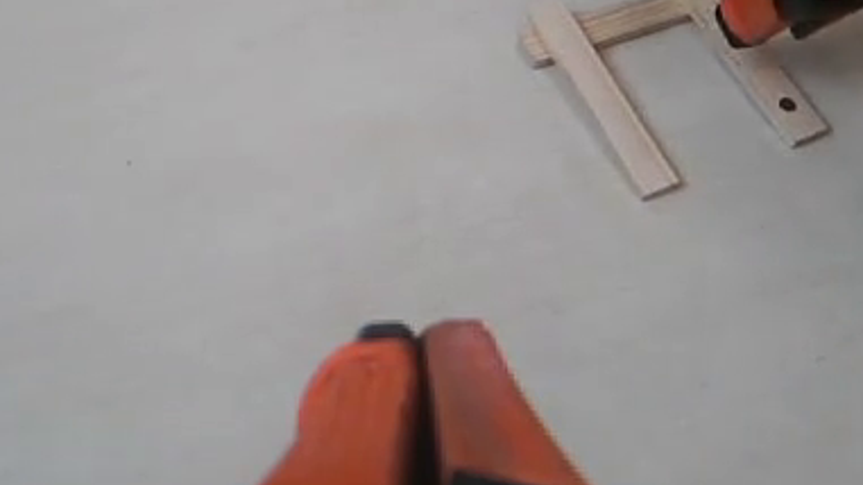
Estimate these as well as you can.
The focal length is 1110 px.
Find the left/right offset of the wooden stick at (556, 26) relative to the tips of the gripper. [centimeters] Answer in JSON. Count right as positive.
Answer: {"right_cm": 6.7}
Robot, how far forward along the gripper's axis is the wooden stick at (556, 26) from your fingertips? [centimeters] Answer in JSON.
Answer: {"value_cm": 41.6}
